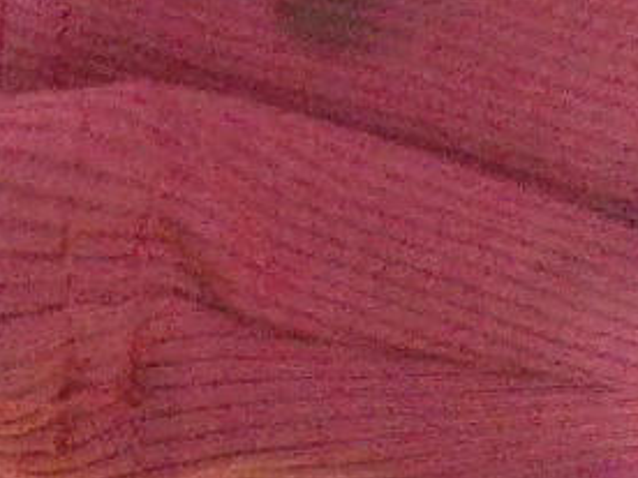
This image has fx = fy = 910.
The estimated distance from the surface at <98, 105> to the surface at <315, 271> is 2.1 centimetres.
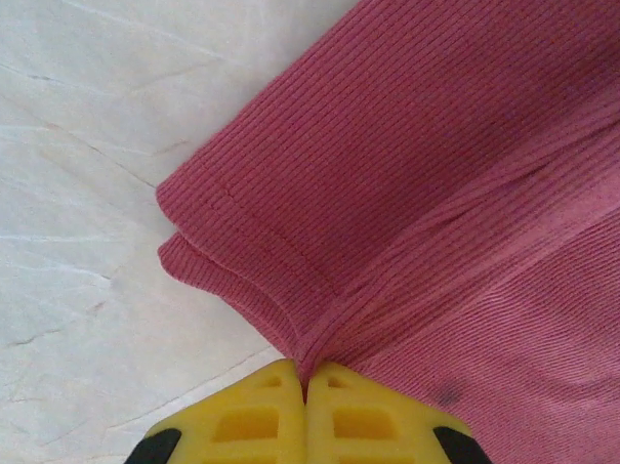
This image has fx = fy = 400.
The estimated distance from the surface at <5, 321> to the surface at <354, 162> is 13.8 centimetres.
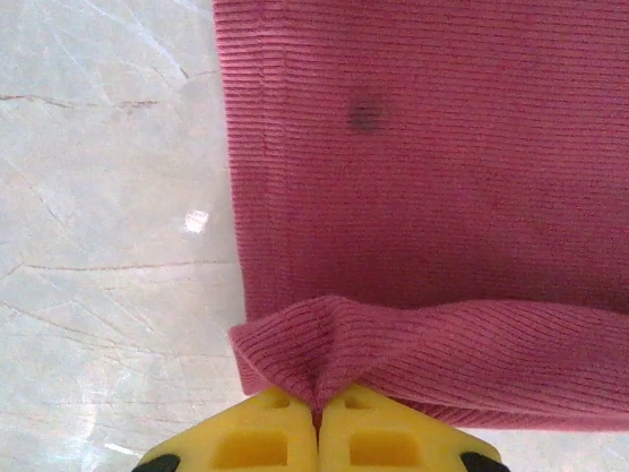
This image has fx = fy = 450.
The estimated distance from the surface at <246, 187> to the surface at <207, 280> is 3.6 centimetres.
